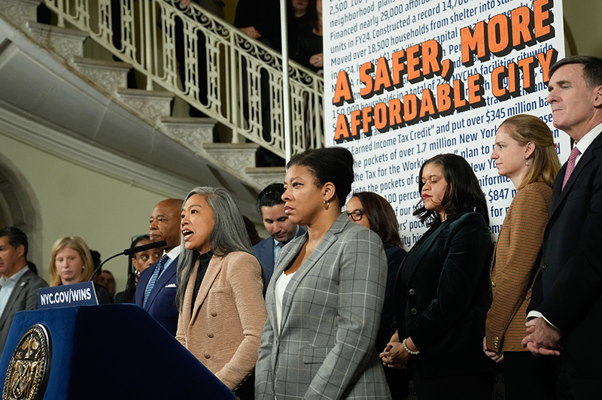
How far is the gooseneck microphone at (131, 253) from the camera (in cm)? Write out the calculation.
Edge pixels: (89, 276), (165, 241)
Real size across the line of sight ≈ 28.4 cm
Size in pixels = √((165 − 89)² + (276 − 241)²) = 84 px
Focal length ≈ 700 px
Distance from the camera = focal length × real size ÷ size in pixels = 700 × 28.4 ÷ 84 = 236.7 cm
